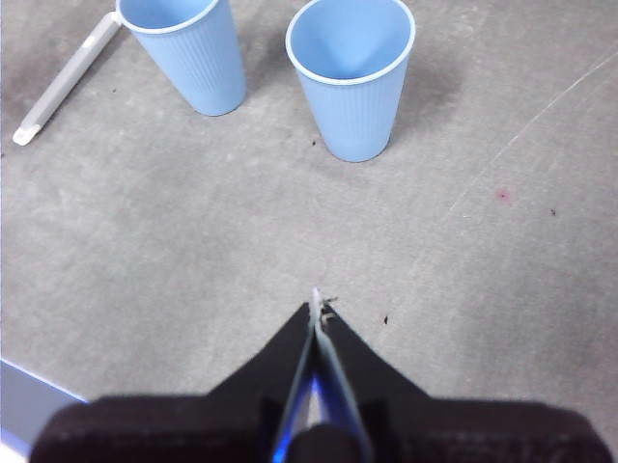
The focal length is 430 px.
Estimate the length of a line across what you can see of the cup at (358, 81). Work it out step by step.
True span ≈ 6.6 cm
Opposite edges: (300, 81), (403, 81)
Span in pixels = 403 - 300 = 103 px
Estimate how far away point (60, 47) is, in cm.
47.3
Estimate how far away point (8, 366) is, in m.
0.33
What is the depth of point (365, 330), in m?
0.31
